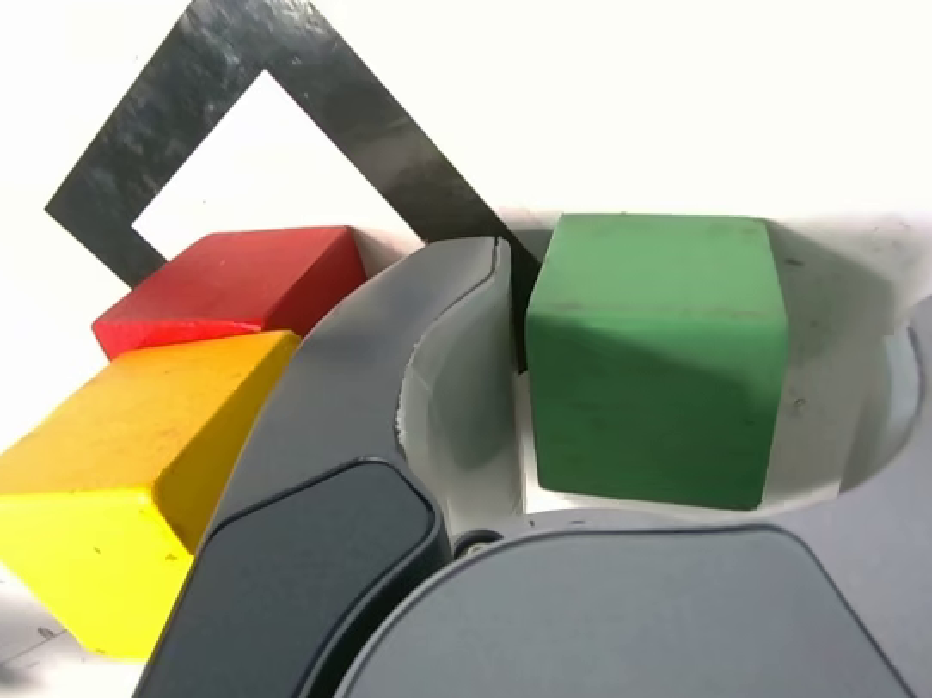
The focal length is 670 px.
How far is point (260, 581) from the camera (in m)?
0.06
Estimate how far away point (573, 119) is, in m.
0.13
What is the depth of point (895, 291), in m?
0.13
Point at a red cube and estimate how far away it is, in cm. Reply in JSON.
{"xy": [233, 281], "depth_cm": 13.5}
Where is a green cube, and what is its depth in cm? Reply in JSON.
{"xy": [656, 358], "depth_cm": 10.6}
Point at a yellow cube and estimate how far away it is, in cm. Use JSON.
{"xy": [114, 470], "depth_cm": 9.2}
